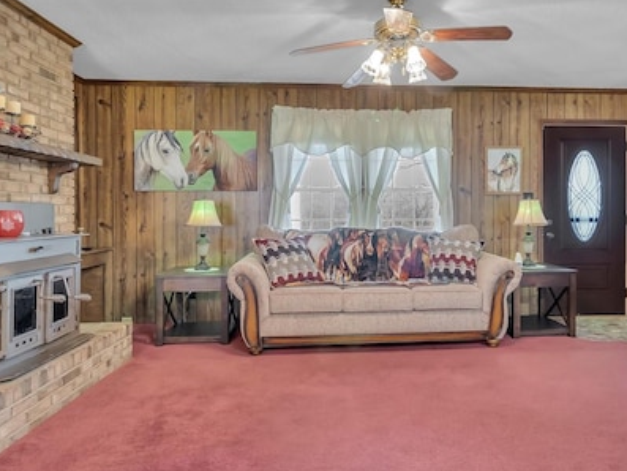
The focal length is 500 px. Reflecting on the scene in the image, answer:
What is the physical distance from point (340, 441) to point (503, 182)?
11.4 ft

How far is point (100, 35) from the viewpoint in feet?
12.1

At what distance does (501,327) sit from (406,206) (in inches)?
63.6

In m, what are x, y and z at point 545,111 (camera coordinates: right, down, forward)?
(2.40, -1.28, 4.88)

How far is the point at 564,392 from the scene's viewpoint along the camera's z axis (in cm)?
285

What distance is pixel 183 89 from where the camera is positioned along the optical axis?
495cm

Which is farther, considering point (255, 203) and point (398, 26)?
point (255, 203)

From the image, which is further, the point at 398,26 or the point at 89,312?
the point at 89,312

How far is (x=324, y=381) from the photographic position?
3.21 meters

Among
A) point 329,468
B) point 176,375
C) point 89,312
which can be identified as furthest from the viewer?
point 89,312

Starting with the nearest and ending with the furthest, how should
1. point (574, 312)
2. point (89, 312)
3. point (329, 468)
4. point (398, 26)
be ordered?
point (329, 468) < point (398, 26) < point (574, 312) < point (89, 312)

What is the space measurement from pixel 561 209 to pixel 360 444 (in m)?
3.73

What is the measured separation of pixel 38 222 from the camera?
3434mm

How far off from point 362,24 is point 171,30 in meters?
1.34

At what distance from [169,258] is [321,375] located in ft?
7.69

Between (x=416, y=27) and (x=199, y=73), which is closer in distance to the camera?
(x=416, y=27)

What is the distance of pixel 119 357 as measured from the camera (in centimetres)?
363

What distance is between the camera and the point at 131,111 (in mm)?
4981

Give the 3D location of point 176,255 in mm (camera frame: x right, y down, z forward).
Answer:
(-1315, 186, 5043)

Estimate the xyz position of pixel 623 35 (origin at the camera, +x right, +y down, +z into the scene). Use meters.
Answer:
(2.22, -1.43, 3.33)

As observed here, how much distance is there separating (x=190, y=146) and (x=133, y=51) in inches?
43.9

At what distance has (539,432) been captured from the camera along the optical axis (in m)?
2.33

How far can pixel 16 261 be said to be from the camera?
9.15 feet
